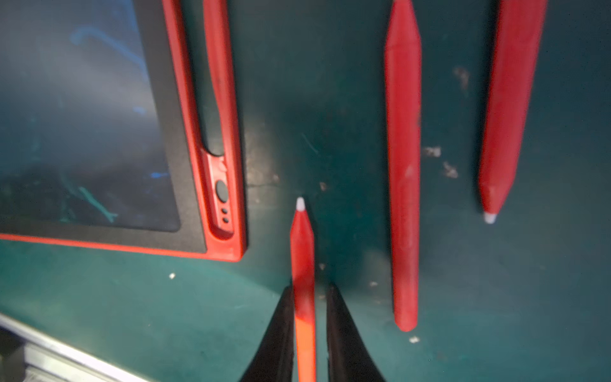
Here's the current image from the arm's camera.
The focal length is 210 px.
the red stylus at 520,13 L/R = right
